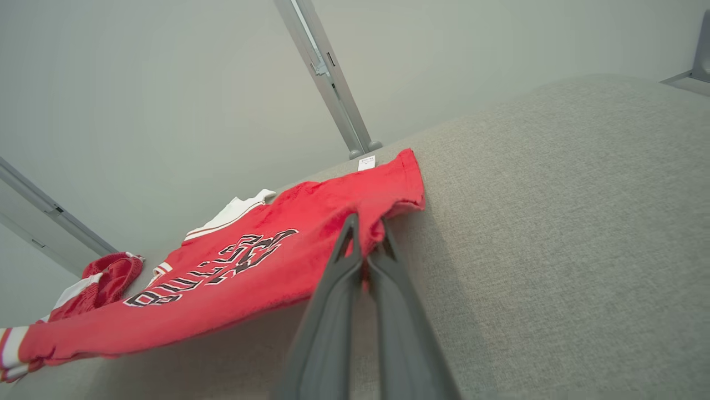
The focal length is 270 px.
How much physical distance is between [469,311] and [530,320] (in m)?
0.038

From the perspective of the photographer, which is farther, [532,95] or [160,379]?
[532,95]

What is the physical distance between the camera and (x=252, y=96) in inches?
25.23

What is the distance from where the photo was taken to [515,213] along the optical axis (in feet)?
0.798

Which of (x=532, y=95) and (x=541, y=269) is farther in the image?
(x=532, y=95)

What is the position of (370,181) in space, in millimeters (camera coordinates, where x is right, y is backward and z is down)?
(19, -337, -21)

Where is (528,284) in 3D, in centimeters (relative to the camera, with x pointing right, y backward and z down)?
(12.5, -19.5, 6.2)

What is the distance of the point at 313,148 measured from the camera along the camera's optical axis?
725 mm

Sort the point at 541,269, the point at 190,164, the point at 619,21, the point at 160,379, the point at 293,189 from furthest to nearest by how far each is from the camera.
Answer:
1. the point at 190,164
2. the point at 619,21
3. the point at 293,189
4. the point at 160,379
5. the point at 541,269

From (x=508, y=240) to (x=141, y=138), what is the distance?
84.8cm

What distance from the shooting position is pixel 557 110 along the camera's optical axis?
0.340 metres

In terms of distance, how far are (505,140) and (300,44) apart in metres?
0.458

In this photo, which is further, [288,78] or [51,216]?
[51,216]

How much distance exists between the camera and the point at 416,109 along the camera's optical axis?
0.659m

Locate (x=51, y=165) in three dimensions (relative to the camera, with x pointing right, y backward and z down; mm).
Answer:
(-860, -733, -95)

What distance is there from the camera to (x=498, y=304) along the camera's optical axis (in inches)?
7.61

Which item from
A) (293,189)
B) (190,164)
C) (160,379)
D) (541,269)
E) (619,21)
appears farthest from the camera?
(190,164)

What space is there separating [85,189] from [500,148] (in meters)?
1.078

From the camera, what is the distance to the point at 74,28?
543 mm

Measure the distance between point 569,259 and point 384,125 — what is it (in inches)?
21.57

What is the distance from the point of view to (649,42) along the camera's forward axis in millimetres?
541

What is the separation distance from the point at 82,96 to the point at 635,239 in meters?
0.998

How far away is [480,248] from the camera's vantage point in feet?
0.756
